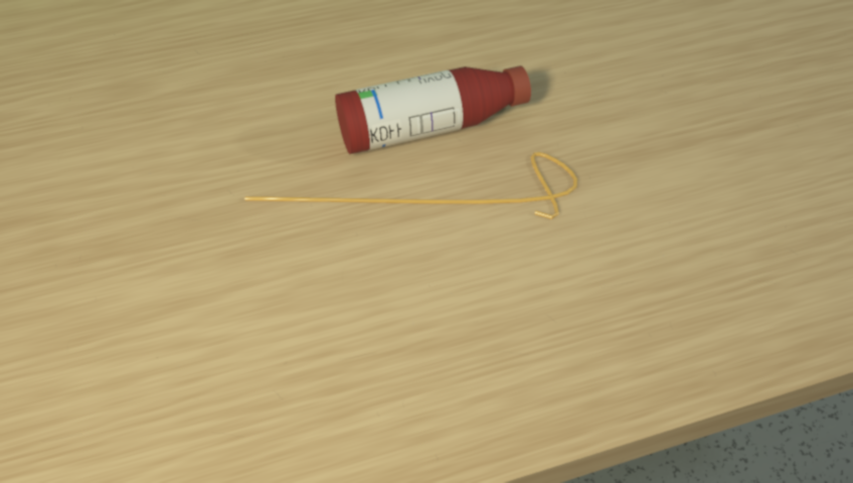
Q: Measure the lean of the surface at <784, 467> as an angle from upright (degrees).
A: Approximately 90 deg.
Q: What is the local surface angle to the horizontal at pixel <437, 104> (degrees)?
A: Approximately 50 deg.
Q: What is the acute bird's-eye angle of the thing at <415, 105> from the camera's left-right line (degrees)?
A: Approximately 18 deg.
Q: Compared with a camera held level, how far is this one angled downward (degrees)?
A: Approximately 49 deg.
